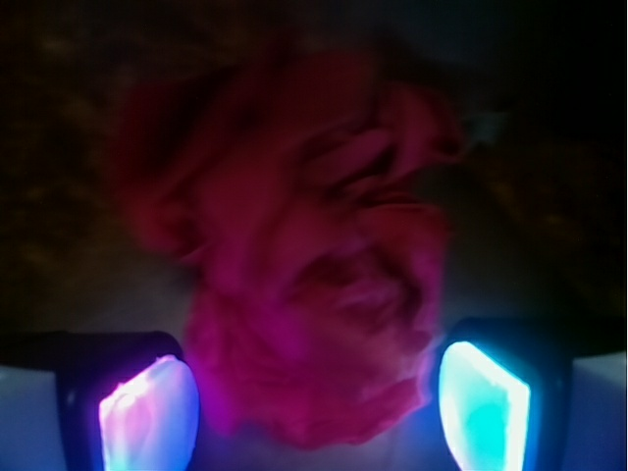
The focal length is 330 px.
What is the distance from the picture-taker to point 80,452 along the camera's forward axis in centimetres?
4.4

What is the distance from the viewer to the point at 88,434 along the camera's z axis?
45 mm

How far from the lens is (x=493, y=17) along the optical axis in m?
0.102

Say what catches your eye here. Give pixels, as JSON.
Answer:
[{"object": "red paper", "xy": [314, 264]}]

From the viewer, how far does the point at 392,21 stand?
0.342ft

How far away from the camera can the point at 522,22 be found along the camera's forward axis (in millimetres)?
102
